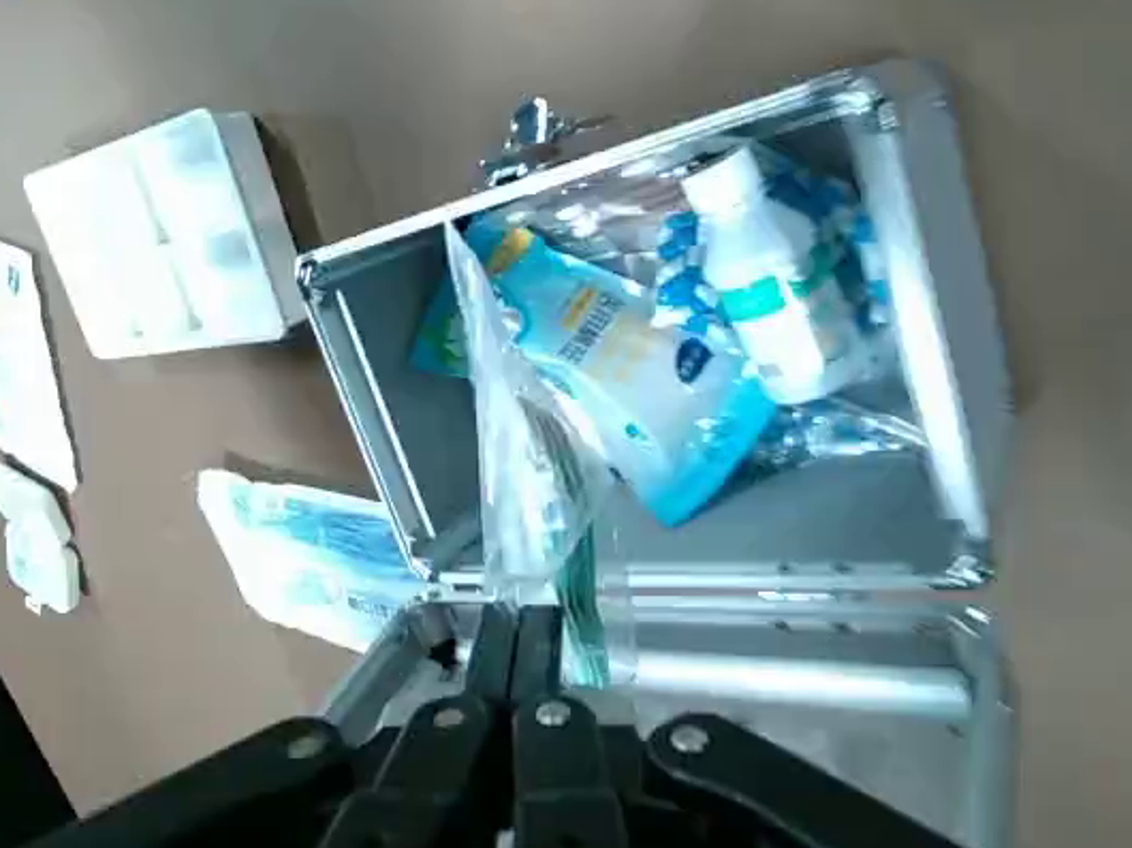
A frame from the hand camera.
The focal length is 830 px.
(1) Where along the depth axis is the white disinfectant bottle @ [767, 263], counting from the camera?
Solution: Estimated at 11.9 inches.
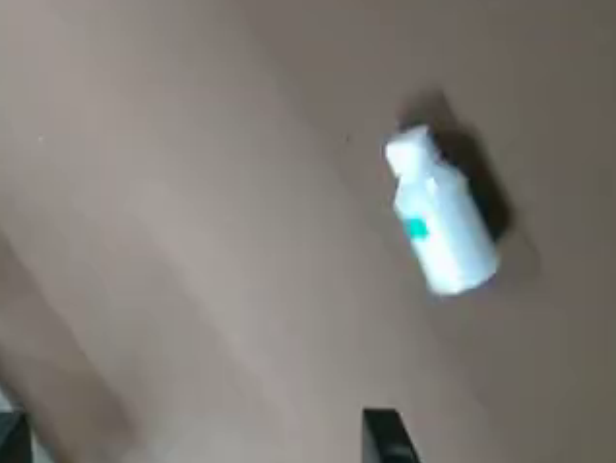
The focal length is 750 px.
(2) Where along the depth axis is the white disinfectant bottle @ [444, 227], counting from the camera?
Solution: Estimated at 17.9 inches.
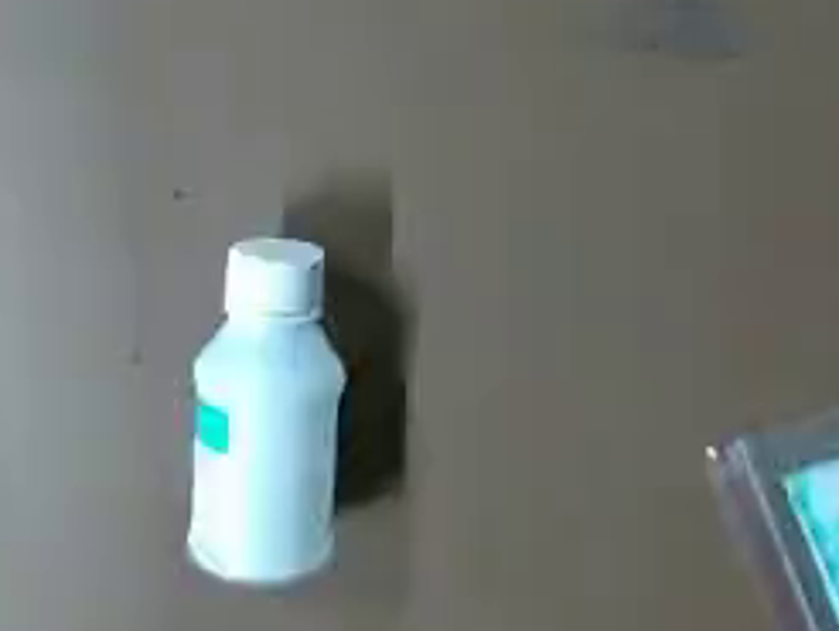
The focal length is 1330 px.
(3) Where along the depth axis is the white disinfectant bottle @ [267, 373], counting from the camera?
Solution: Estimated at 14.7 inches.
